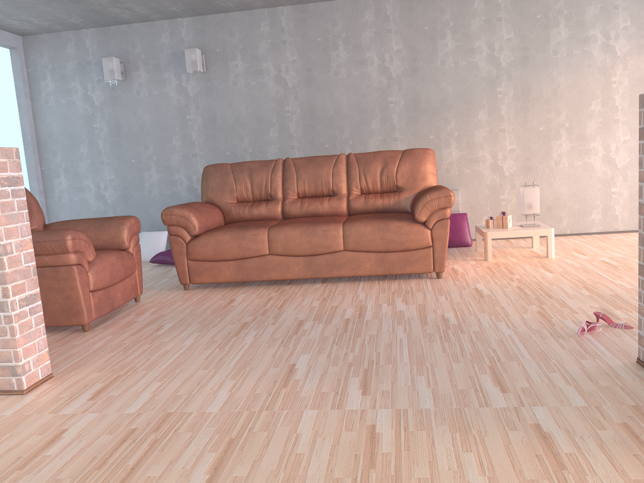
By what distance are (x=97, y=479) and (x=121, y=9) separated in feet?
15.7

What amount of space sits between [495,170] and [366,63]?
5.44 ft

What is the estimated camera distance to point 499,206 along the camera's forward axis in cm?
559

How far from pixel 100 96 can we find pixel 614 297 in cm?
522

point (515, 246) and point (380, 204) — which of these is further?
point (515, 246)

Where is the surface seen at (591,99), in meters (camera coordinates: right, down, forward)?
(2.58, -1.36, 5.34)

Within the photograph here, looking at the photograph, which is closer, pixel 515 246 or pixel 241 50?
pixel 515 246

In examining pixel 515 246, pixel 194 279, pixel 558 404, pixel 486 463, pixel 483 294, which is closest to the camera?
pixel 486 463

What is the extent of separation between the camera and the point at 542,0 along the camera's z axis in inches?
207

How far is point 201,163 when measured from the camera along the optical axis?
19.4 ft

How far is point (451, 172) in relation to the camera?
5599mm

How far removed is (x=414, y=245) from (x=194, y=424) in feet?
7.79

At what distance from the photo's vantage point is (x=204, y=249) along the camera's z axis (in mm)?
4189

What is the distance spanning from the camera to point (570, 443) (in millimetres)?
1677

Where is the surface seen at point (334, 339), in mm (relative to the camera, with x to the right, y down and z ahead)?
(62, 500, 2831)

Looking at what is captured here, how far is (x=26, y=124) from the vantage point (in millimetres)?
5994

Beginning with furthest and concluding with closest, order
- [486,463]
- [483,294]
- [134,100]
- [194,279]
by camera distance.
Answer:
[134,100] > [194,279] > [483,294] > [486,463]

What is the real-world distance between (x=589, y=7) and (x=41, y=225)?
5102mm

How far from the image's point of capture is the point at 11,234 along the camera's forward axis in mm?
2379

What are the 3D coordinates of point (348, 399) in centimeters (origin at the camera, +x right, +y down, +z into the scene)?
(10, 60, 211)

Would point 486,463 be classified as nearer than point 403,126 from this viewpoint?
Yes

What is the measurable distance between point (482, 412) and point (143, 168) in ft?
16.3

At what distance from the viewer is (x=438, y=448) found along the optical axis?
5.60 ft
